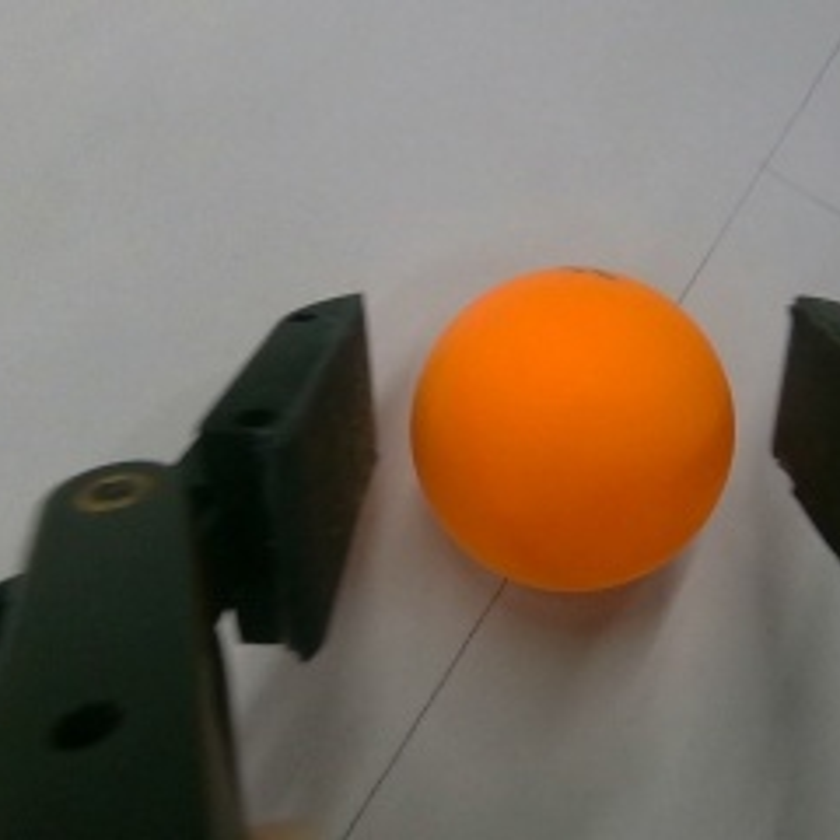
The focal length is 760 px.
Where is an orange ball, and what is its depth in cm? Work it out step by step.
Pixel: (572, 425)
Edge pixels: (414, 430), (733, 430)
Size in pixels = 733 − 414 = 319 px
Real size ≈ 3.6 cm
Depth = focal length × real size ÷ size in pixels = 760 × 3.6 ÷ 319 = 8.6 cm
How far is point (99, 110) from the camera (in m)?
0.124
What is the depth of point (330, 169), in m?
0.127
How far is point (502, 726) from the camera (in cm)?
10.1
